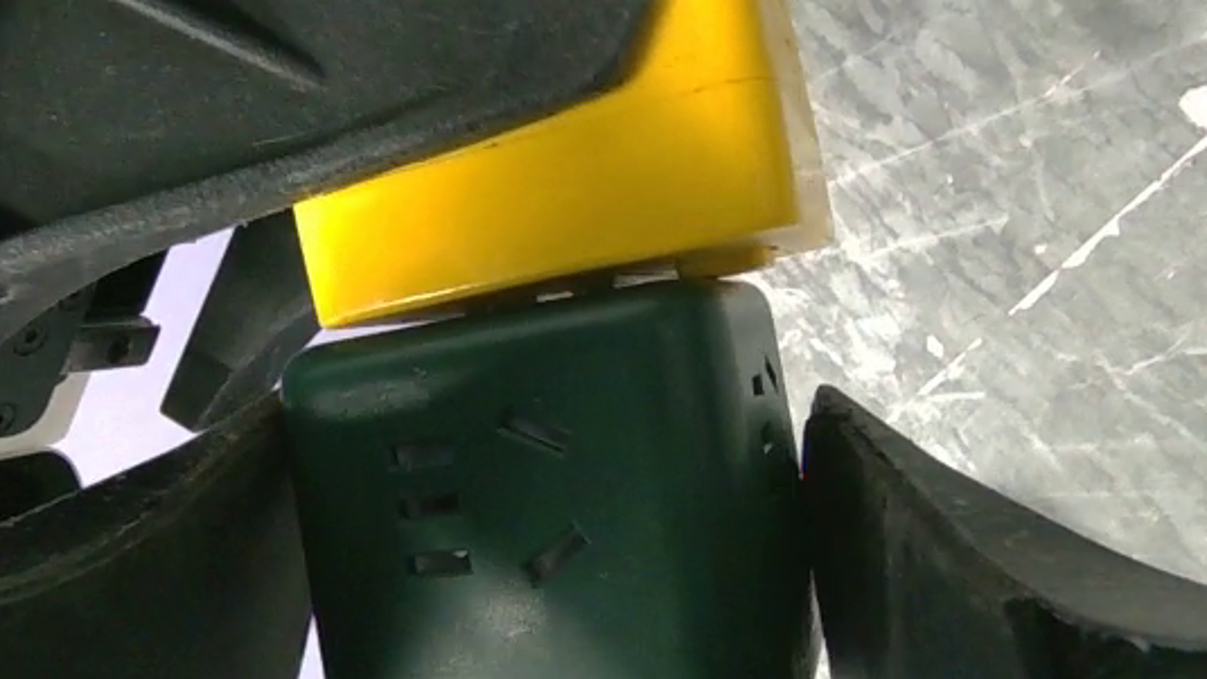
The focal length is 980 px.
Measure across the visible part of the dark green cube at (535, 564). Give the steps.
Real span ≈ 5.9 cm
Edge pixels: (315, 596), (799, 527)
Span in the image = sqrt((799 - 315)^2 + (596 - 527)^2) = 489 px
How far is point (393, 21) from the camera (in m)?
0.103
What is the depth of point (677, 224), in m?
0.104
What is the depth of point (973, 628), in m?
0.079
